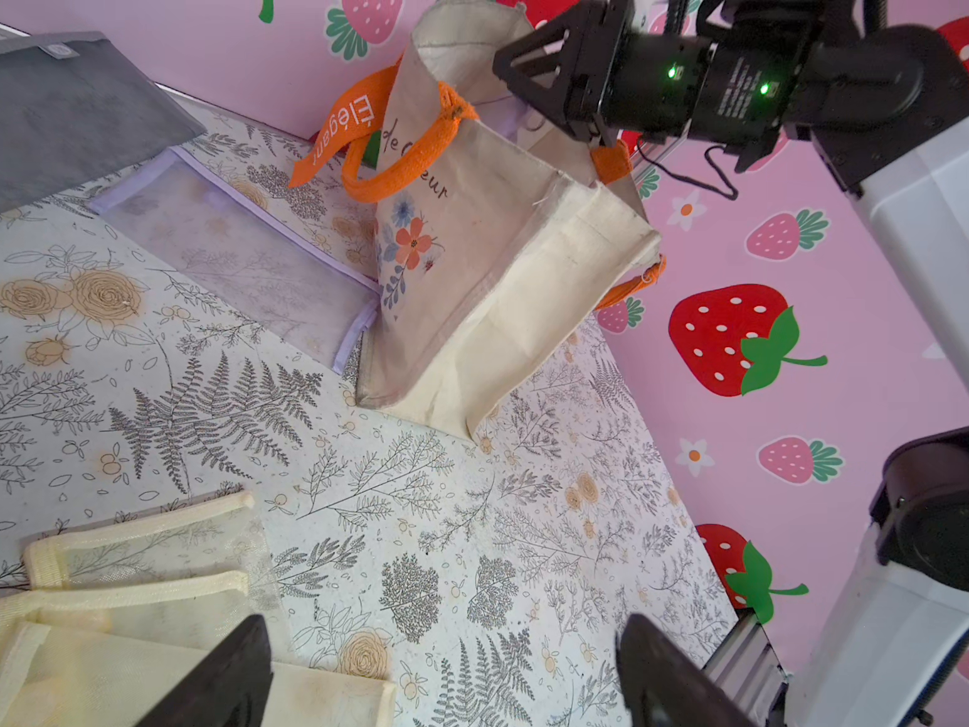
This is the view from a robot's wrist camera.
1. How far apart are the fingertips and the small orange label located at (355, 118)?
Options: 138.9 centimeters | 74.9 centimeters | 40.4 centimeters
40.4 centimeters
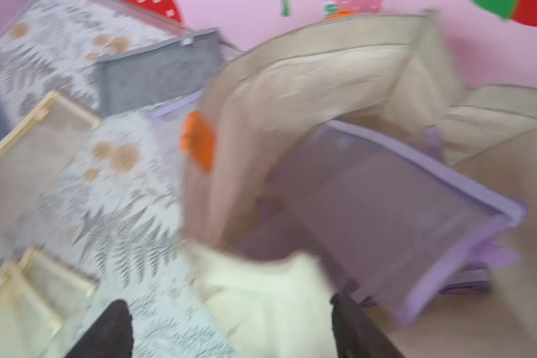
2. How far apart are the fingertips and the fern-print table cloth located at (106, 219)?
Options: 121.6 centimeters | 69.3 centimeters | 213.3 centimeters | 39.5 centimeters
39.5 centimeters
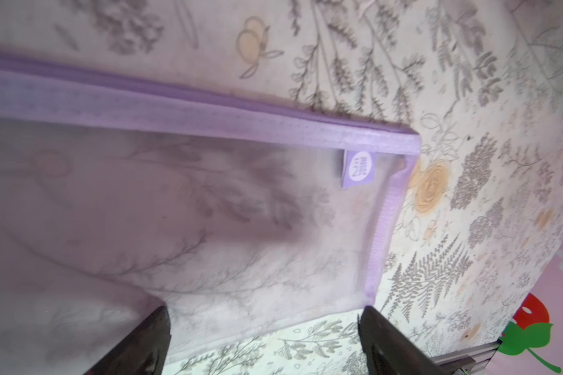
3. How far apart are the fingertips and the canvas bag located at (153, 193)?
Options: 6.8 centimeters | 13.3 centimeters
6.8 centimeters
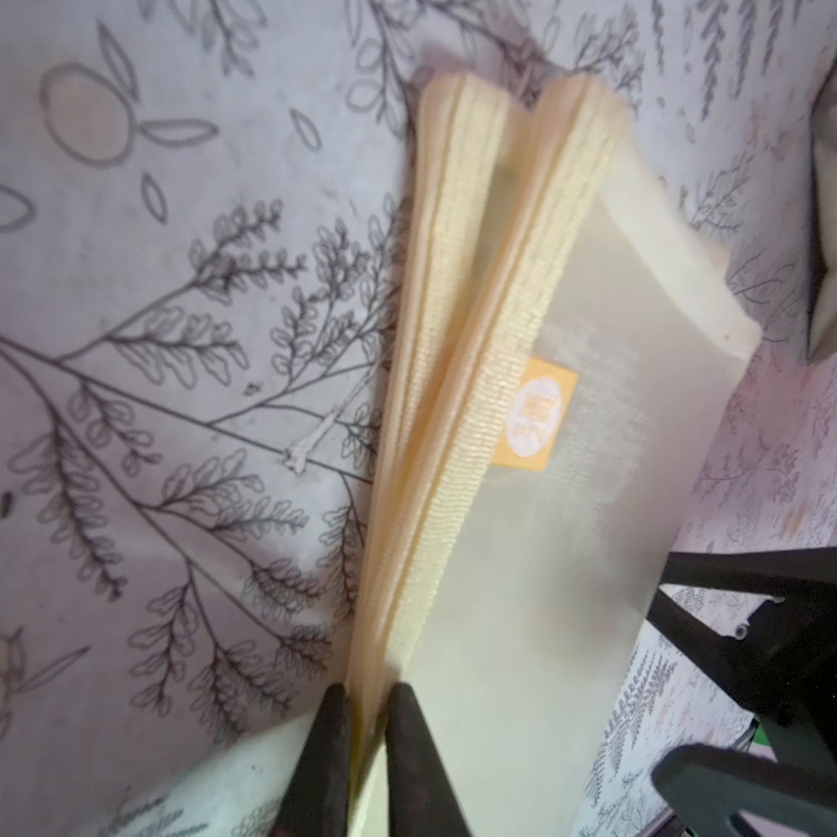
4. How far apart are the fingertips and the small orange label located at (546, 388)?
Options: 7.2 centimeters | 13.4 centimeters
7.2 centimeters
